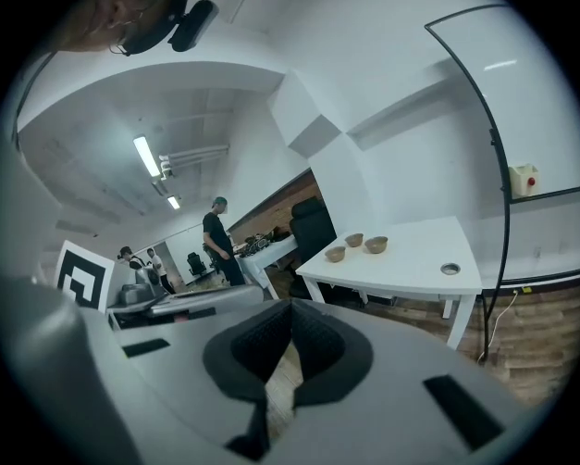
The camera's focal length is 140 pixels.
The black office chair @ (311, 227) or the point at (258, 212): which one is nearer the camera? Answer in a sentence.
The black office chair @ (311, 227) and the point at (258, 212) differ in depth, and the closer of them is the black office chair @ (311, 227).
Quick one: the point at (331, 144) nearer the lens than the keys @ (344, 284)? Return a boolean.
I can't find the keys in this picture.
